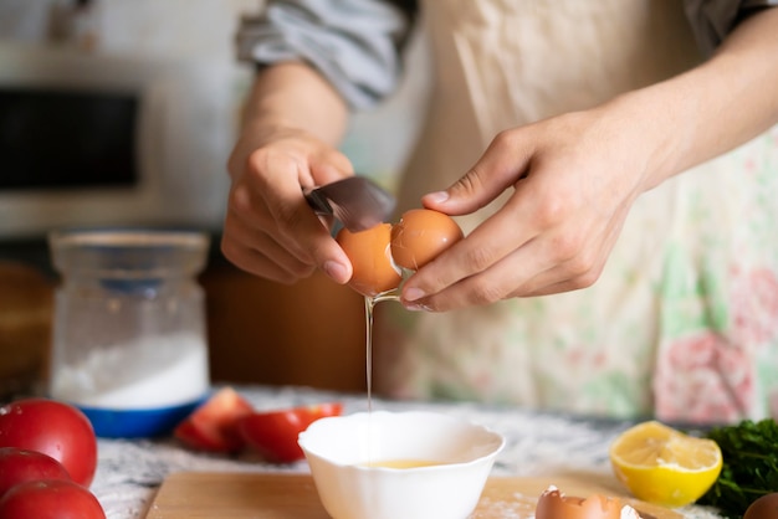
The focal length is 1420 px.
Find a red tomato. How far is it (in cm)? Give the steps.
Location: (282, 430)
Edge pixels: (246, 443), (342, 407)
Size in the image = √((342 − 246)² + (443 − 407)²) = 103 px
Physical size ≈ 6.8 cm
Distance = focal length × physical size / size in the image = 1420 × 6.8 / 103 = 93.7 cm
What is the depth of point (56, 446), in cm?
84.5
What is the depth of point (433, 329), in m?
1.147
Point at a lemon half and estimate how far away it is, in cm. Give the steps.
Location: (665, 463)
Edge pixels: (610, 452), (717, 474)
Size in the image = √((717 − 610)² + (474 − 452)²) = 109 px
Physical size ≈ 6.8 cm
Distance = focal length × physical size / size in the image = 1420 × 6.8 / 109 = 88.6 cm
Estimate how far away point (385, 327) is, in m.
1.184
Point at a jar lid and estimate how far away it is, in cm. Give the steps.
Location: (128, 252)
Edge pixels: (51, 251), (206, 252)
Size in the image = √((206 − 51)² + (252 − 251)²) = 155 px
Physical size ≈ 11.6 cm
Distance = focal length × physical size / size in the image = 1420 × 11.6 / 155 = 106.3 cm
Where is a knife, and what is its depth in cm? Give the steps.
Location: (352, 203)
Edge pixels: (303, 194), (393, 207)
Size in the image = √((393 − 303)² + (207 − 194)²) = 91 px
Physical size ≈ 5.0 cm
Distance = focal length × physical size / size in the image = 1420 × 5.0 / 91 = 78.0 cm
